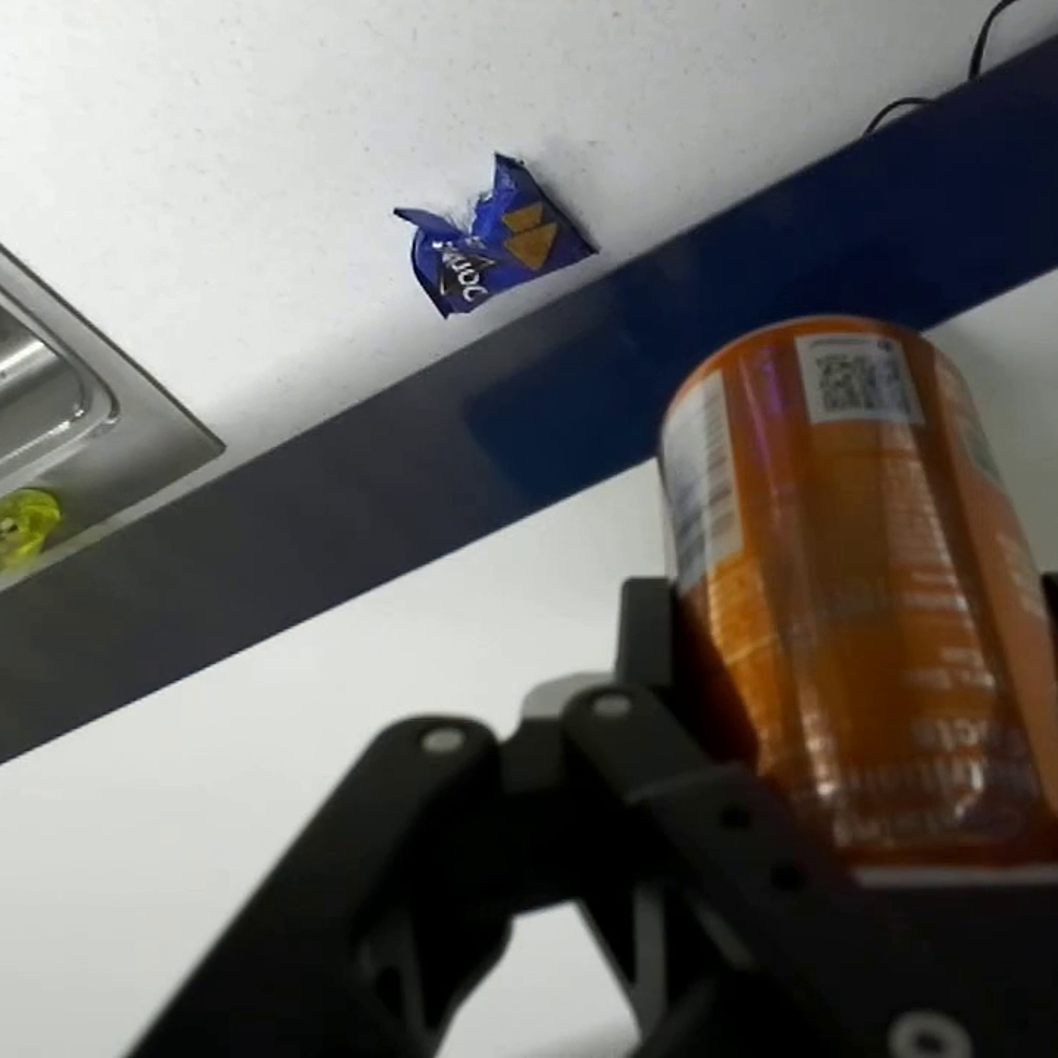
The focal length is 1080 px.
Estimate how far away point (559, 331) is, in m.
0.240
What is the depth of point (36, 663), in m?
0.255
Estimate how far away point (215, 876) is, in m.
0.277
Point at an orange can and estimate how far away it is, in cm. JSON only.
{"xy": [870, 637], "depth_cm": 13.0}
